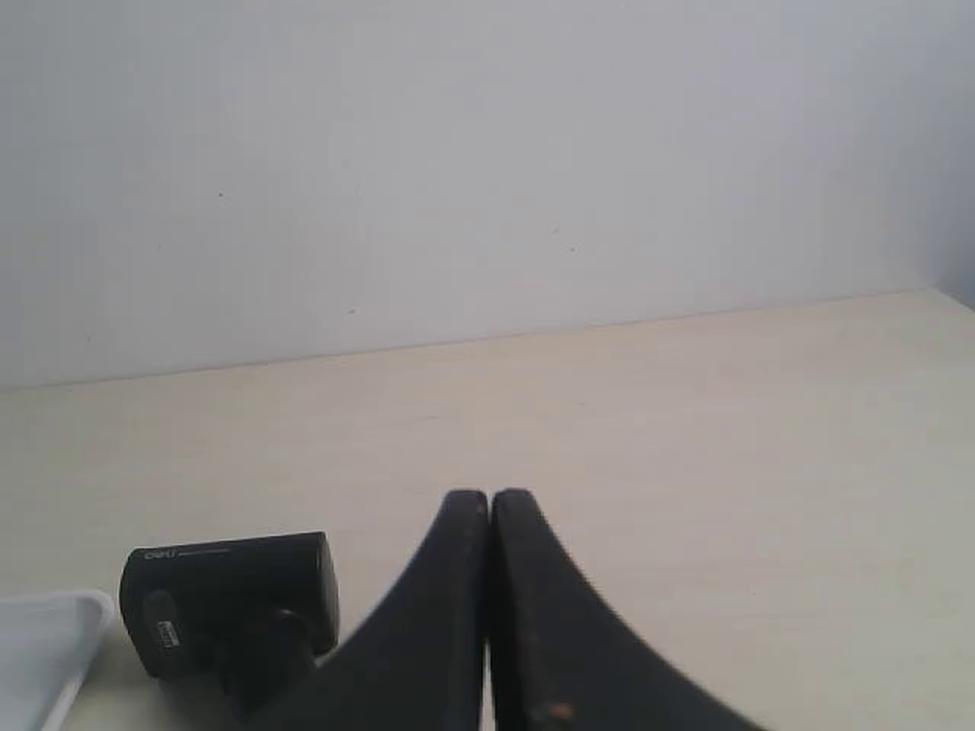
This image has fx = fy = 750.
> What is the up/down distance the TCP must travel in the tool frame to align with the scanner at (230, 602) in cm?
16.6 centimeters down
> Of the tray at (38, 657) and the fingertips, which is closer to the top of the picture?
The fingertips
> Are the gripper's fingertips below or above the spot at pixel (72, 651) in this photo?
Above
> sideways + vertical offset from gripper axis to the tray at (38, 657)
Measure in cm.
23.4 centimeters left, 22.7 centimeters down
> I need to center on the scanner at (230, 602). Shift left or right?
Left
